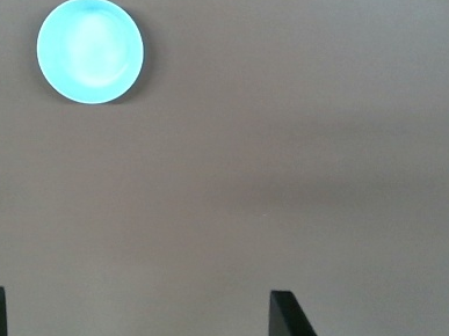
how far do my fingers have to go to hit the blue bowl near (89, 42), each way
[m] Answer in JSON. Count left and up and forward as positive.
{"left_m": 0.084, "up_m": 0.130, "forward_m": 0.399}

